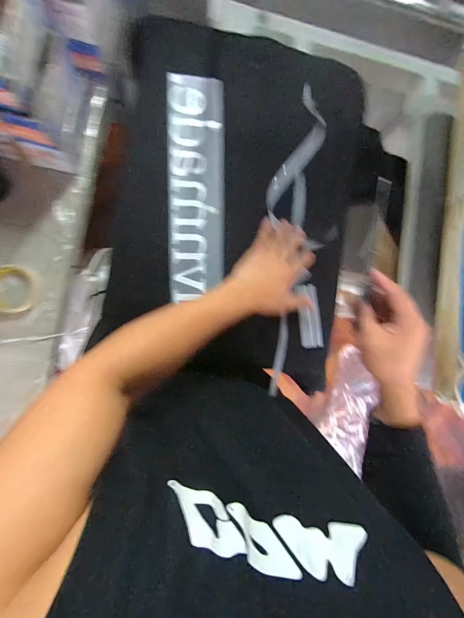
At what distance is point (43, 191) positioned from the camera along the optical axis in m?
0.578

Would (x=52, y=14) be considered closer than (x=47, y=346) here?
Yes

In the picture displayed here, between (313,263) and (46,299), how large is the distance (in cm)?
52.5

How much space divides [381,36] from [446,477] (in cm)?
223.2

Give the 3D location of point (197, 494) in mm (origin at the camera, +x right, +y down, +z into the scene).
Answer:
(-25, 131, 198)

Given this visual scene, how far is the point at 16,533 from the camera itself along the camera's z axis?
15.6cm

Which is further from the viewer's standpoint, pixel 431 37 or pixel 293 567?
pixel 431 37

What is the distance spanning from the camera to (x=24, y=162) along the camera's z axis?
1.773ft

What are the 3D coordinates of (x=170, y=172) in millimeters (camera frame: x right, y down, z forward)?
(-104, -231, 473)

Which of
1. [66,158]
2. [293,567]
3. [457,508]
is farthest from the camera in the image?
[457,508]

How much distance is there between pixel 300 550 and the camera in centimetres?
18.5

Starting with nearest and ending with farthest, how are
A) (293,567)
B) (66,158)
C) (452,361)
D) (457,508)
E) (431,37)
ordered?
1. (293,567)
2. (452,361)
3. (66,158)
4. (431,37)
5. (457,508)

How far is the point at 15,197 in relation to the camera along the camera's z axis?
1.827 ft

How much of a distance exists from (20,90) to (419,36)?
0.811 metres

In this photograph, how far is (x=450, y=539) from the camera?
31.4cm

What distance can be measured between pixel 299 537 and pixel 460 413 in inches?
14.14

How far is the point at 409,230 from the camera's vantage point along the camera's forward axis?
56.8 centimetres

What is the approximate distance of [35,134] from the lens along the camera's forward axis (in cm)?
52.0

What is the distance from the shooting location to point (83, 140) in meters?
0.576

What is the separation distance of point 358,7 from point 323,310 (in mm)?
751

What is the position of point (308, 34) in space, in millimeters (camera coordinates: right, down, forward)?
(181, -653, 666)

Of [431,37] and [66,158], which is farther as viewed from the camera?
[431,37]

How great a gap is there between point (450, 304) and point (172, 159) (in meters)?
0.509
